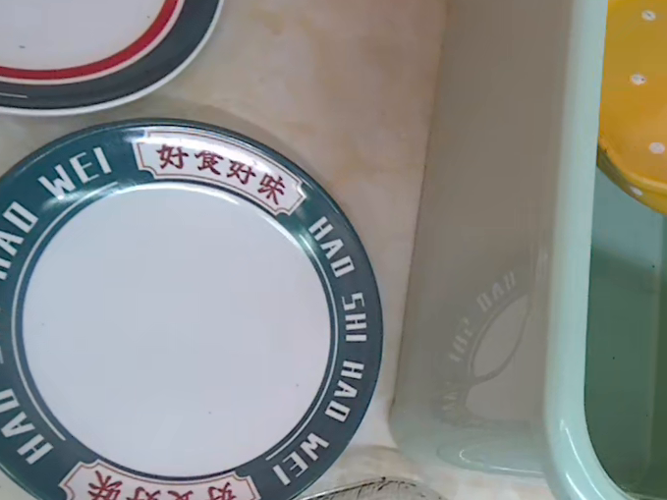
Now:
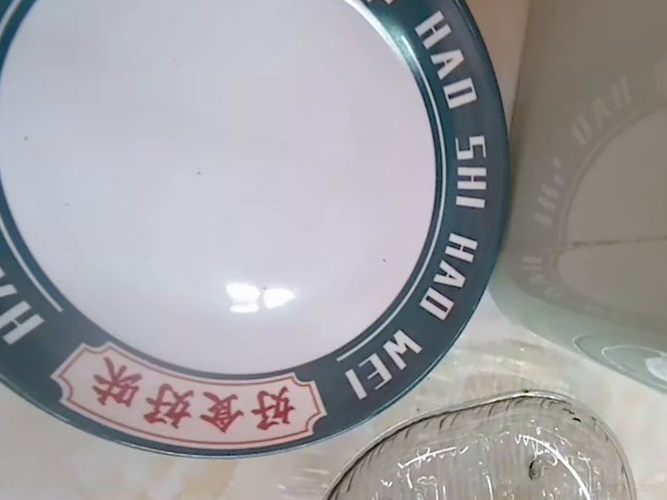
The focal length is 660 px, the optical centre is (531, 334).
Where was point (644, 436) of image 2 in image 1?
out of view
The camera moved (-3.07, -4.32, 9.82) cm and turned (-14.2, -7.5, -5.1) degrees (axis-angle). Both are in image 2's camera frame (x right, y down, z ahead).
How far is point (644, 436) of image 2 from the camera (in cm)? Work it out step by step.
In image 1: out of view, so can't triangulate
Depth ~ 31.7 cm
